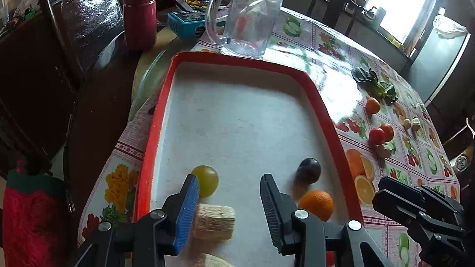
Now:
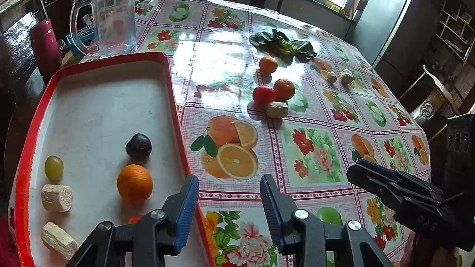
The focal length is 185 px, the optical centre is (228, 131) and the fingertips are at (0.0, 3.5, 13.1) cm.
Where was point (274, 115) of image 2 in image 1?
[382, 155]
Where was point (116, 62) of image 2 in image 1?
[253, 66]
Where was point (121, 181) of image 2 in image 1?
[313, 207]
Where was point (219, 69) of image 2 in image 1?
[340, 101]
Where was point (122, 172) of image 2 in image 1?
[308, 196]
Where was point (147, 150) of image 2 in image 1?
[318, 176]
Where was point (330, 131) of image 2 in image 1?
[407, 173]
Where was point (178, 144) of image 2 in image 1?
[339, 173]
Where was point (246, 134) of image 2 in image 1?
[368, 169]
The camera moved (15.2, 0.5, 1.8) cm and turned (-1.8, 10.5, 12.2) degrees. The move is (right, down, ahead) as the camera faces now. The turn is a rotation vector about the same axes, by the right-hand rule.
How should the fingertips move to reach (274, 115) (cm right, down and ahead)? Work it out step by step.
Match in image 1: (382, 155)
Lens distortion: too large to triangulate
Depth by eye: about 25.3 cm
Right of the camera: about 6.4 cm
Down from the camera: about -2.3 cm
Offset = (right, down, depth) - fingertips = (6.4, -2.3, 25.3) - (0.0, 3.5, 13.1) = (6.4, -5.8, 12.2) cm
Is that point where the fingertips would close? no
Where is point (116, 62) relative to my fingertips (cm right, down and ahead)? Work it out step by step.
Match in image 1: (253, 66)
Lens distortion: too large to triangulate
Depth by eye: about 24.6 cm
Right of the camera: about -18.3 cm
Down from the camera: about -11.3 cm
Offset = (right, down, depth) - fingertips = (-18.3, -11.3, 24.6) - (0.0, 3.5, 13.1) = (-18.3, -14.8, 11.5) cm
Is that point where the fingertips would close? no
